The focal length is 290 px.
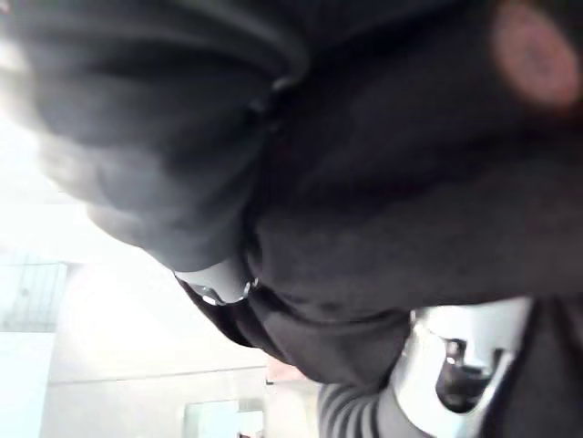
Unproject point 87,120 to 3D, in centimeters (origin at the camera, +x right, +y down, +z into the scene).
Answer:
(-5.9, -3.5, 9.0)

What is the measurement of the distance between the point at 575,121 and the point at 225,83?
0.444 feet

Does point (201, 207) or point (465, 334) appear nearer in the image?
point (201, 207)

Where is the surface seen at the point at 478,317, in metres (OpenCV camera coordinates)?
(0.115, 0.048, 0.165)

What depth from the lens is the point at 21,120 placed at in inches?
3.65

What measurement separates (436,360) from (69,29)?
0.761ft

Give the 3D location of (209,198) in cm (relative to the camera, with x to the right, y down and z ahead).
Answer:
(-2.1, -1.1, 8.8)

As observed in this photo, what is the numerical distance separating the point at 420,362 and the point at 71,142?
0.219 meters

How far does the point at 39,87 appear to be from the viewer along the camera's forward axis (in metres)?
0.084

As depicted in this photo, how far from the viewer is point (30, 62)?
78 millimetres

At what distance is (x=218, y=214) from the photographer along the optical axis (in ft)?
0.314

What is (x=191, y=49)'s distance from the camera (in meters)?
0.085

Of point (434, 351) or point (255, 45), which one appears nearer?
point (255, 45)

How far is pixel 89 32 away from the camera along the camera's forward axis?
0.073 metres

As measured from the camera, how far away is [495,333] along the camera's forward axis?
0.557 feet

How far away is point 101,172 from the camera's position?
0.291 ft

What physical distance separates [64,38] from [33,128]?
0.036 metres

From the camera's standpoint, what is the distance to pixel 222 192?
3.52 inches

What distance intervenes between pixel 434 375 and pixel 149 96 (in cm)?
21.7

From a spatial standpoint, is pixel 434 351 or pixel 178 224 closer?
pixel 178 224

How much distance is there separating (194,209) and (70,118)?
4.8 centimetres
